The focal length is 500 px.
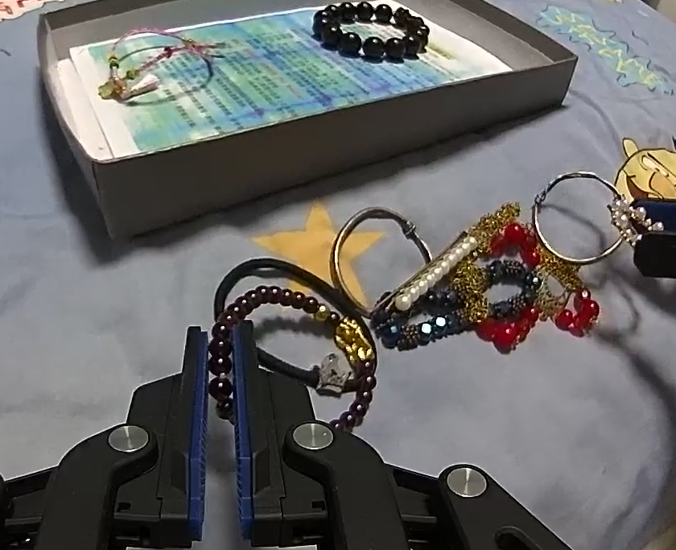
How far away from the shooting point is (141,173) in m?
0.153

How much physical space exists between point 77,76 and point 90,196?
0.113 meters

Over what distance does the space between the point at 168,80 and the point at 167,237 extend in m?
0.125

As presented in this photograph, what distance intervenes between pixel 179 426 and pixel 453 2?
366 mm

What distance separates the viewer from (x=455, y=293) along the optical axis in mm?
199

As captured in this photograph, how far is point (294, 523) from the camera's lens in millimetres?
71

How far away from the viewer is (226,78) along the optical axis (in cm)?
25.9

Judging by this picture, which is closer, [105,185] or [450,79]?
[105,185]

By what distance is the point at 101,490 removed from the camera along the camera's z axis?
6.5cm

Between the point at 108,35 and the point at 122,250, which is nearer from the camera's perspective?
the point at 122,250

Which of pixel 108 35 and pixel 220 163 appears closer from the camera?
pixel 220 163

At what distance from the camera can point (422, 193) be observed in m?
0.222

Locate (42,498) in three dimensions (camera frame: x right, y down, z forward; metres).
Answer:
(-0.047, 0.040, 0.066)

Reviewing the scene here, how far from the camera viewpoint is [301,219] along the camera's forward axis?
0.197 meters

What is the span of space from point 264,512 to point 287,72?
0.833 ft

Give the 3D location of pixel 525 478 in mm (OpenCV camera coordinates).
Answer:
(71, 73, 161)

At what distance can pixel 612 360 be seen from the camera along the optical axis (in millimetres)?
198

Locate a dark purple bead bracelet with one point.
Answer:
(307, 332)
